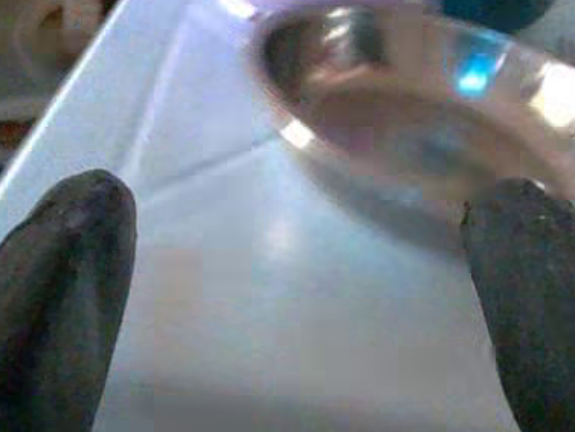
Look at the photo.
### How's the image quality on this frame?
Blurry and low resolution.

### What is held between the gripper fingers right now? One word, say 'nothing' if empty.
Nothing

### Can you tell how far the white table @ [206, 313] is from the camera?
Approximately 147 millimeters.

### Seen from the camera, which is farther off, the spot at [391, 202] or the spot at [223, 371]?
the spot at [391, 202]

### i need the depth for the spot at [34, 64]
Maybe 981 millimeters.

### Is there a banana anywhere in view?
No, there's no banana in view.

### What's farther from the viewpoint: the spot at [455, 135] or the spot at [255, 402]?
My answer is the spot at [455, 135].

